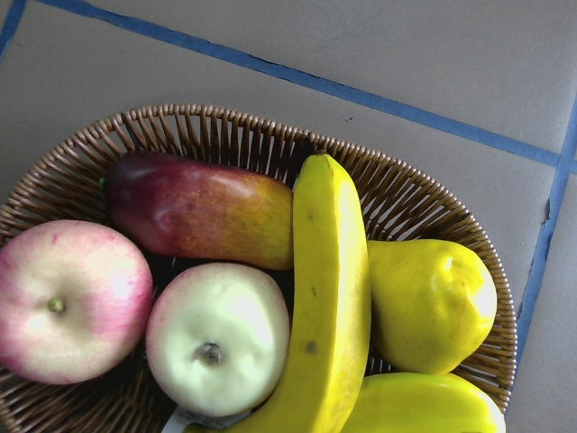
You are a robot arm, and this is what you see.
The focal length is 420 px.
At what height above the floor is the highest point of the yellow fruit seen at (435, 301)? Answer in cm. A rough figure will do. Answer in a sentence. Its top is 9 centimetres up.
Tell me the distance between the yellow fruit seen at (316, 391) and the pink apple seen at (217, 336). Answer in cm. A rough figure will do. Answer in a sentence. That's roughly 5 centimetres.
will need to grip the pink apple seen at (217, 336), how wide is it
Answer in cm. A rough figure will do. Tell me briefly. About 7 centimetres across.
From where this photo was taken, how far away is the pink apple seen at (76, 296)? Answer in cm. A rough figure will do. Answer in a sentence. It's roughly 19 centimetres from the lens.
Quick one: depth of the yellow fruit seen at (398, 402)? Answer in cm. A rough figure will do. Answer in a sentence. That's 21 centimetres.
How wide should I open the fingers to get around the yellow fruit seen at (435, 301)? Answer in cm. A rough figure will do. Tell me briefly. About 6 centimetres, judging by the image.
